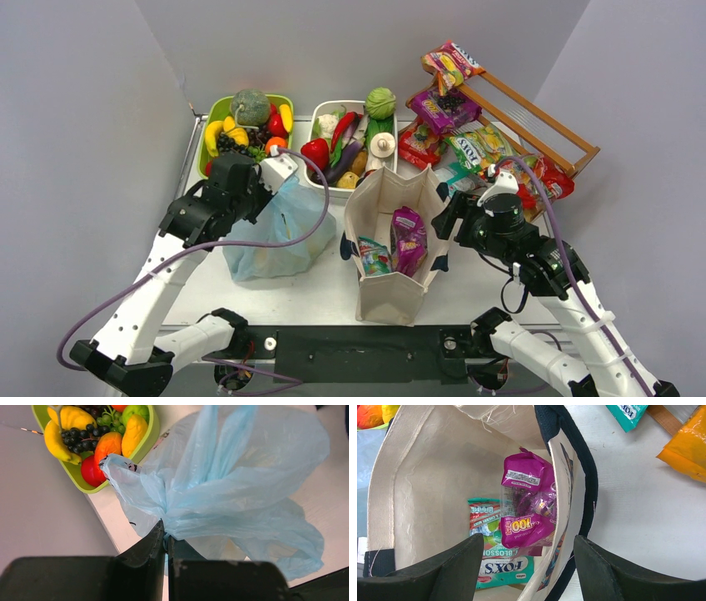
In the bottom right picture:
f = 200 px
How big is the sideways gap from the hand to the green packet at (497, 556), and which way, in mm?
Left: 61 millimetres.

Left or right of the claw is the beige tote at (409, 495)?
Left.

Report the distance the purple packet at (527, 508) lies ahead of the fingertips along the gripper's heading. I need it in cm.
12.9 centimetres.

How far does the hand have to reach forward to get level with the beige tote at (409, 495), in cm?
11.2 centimetres.

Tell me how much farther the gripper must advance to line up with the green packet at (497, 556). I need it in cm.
9.4 centimetres.

